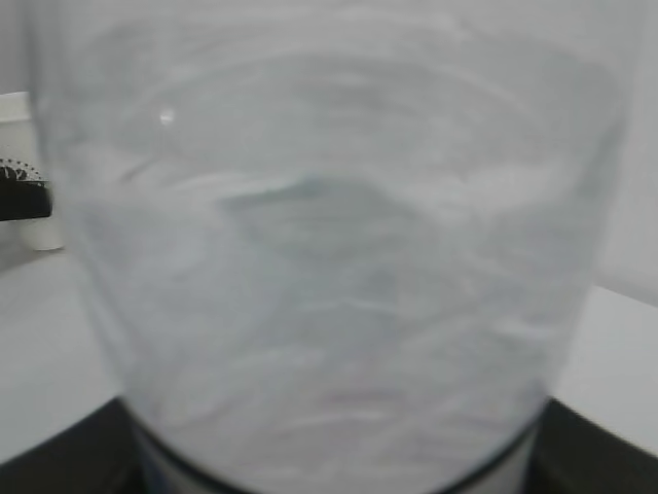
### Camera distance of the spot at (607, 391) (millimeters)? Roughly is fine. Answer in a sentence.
Looking through the camera, the spot at (607, 391) is about 326 millimetres away.

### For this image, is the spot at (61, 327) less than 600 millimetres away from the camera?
yes

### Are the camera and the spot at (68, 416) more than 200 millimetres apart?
yes

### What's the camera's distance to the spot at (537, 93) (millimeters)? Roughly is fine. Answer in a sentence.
The estimated depth of the spot at (537, 93) from the camera is 397 millimetres.

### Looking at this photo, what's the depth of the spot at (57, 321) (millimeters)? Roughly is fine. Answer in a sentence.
The camera is separated from the spot at (57, 321) by 381 millimetres.

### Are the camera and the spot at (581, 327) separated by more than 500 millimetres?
no

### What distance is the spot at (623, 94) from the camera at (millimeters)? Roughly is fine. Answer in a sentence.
The camera depth at the spot at (623, 94) is 367 millimetres.

